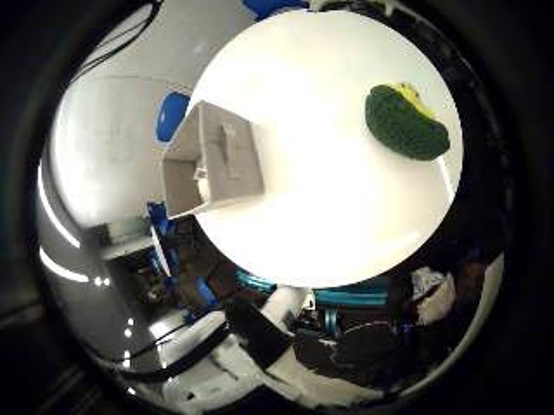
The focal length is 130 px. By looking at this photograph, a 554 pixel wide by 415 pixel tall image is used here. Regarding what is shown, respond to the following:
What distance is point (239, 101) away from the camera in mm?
337

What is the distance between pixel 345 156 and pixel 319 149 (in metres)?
0.06

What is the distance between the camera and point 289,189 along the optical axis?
0.30 metres

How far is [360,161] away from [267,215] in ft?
0.82

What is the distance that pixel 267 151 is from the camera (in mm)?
316

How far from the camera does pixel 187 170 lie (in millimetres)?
461

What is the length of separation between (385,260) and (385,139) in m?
0.23

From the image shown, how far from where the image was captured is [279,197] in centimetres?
31.8

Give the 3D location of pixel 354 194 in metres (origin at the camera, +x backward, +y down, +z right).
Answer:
(-0.225, -0.019, 0.151)

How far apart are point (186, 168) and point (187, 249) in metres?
3.11

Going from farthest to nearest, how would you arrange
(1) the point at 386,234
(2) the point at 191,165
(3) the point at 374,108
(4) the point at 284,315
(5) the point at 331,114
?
(2) the point at 191,165, (4) the point at 284,315, (5) the point at 331,114, (1) the point at 386,234, (3) the point at 374,108

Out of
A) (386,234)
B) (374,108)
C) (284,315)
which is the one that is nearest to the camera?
(374,108)

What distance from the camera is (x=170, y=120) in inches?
28.30

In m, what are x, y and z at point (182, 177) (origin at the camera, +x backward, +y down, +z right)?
(-0.439, -0.108, -0.361)

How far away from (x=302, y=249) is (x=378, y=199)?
201 mm

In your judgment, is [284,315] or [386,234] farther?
[284,315]

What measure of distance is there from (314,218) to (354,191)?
0.332 ft

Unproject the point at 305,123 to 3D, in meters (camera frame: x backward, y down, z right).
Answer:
(-0.251, -0.177, 0.067)

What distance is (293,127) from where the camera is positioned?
0.879 feet

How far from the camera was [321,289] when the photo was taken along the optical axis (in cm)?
36.0

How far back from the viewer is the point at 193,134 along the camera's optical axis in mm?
306

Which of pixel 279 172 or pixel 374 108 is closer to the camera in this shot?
pixel 374 108

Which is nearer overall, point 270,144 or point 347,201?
point 347,201
